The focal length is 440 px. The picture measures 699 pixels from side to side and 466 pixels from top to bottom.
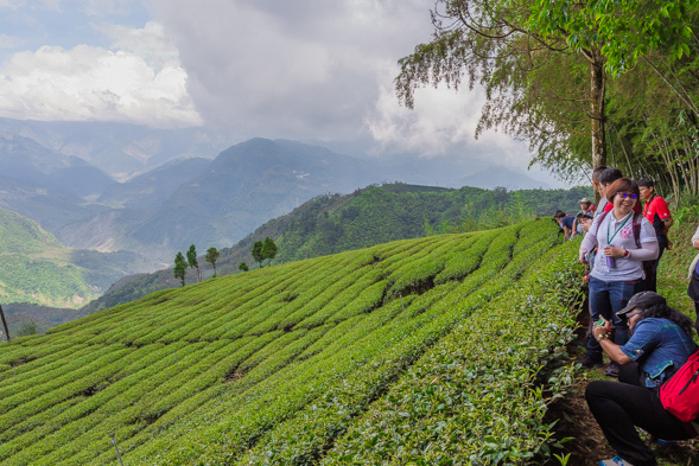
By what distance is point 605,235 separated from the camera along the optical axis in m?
4.88

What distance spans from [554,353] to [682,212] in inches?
394

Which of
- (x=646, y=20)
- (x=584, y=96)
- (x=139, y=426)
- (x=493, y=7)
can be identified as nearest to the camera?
(x=646, y=20)

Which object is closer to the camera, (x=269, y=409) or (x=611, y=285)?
(x=611, y=285)

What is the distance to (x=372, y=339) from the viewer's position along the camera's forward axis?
475 inches

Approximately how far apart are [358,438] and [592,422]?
2.11 m

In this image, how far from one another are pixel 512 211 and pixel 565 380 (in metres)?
81.6

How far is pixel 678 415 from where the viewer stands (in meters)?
2.89

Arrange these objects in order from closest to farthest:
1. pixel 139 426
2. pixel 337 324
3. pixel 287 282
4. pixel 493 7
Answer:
pixel 493 7
pixel 139 426
pixel 337 324
pixel 287 282

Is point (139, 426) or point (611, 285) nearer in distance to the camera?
point (611, 285)

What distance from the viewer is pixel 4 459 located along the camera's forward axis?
15975mm

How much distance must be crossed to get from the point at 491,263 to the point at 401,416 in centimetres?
1598

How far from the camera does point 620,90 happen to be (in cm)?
1085

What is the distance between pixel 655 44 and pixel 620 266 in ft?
7.52

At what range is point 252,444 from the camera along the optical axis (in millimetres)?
6740

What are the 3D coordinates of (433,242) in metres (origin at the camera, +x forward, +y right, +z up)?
(30.35, 5.81, -0.79)

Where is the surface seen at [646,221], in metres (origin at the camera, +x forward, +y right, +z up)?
(4.66, 3.13, 0.10)

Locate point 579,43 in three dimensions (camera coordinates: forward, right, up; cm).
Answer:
(478, 243, 198)

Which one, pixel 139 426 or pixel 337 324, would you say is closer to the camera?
pixel 139 426

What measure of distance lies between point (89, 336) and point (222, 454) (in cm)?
3122

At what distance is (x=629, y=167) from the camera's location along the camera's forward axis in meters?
16.5

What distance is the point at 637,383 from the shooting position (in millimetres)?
3301

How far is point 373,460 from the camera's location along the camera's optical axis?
3320 mm
